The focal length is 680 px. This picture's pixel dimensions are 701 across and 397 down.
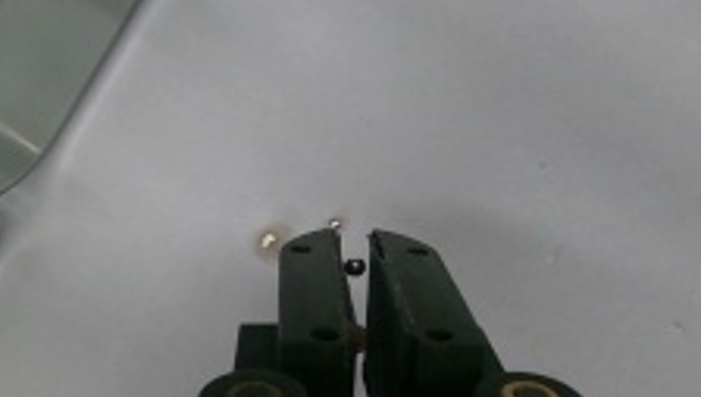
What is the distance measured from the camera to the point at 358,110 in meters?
0.129

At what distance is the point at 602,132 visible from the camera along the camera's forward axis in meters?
0.131

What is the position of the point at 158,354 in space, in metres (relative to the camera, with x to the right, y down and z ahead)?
(-0.038, 0.031, 0.129)

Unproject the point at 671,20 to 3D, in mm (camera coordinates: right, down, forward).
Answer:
(57, -32, 131)

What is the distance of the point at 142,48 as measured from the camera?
0.128 m

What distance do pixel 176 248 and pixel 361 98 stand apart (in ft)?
0.148

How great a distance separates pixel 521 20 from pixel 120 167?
3.12 inches

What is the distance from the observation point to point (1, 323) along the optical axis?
5.05 inches

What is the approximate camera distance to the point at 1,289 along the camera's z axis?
128 millimetres

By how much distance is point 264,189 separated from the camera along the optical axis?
12.9 cm

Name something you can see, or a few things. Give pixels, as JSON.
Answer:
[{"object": "tiny dark bead", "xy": [355, 267]}]

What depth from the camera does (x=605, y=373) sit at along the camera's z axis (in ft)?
0.430

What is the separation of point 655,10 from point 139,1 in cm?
9.4

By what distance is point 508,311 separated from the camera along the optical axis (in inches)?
5.13

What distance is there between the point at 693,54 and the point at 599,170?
0.086 feet
